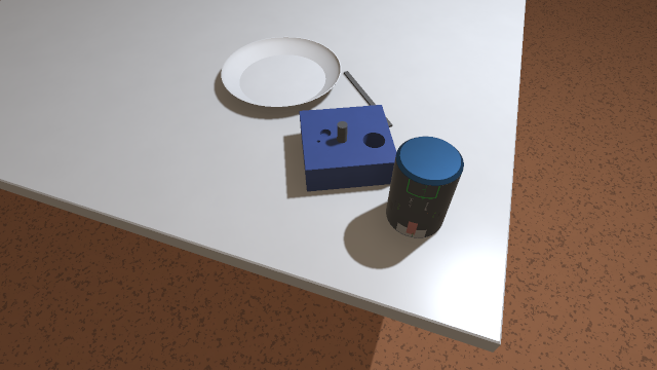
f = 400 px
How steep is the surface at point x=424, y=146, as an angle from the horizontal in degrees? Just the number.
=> 0
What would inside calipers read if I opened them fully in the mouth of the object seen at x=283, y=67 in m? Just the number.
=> 0.204
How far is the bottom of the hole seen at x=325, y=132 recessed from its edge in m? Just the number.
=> 0.007
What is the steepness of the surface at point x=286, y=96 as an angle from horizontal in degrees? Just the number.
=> 0
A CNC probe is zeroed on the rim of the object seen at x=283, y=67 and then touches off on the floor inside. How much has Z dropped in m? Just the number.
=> 0.021
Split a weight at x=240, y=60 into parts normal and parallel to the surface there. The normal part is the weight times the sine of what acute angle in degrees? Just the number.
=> 52
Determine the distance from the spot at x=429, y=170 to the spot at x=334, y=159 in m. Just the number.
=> 0.143
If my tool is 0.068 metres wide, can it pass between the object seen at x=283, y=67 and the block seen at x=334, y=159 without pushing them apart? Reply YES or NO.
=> NO
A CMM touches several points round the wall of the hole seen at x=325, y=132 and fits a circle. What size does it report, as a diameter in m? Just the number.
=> 0.016
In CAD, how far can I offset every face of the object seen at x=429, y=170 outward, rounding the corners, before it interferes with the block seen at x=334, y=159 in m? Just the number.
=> 0.020
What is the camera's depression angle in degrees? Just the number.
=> 50
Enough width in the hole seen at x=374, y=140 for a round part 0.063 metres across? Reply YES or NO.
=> NO
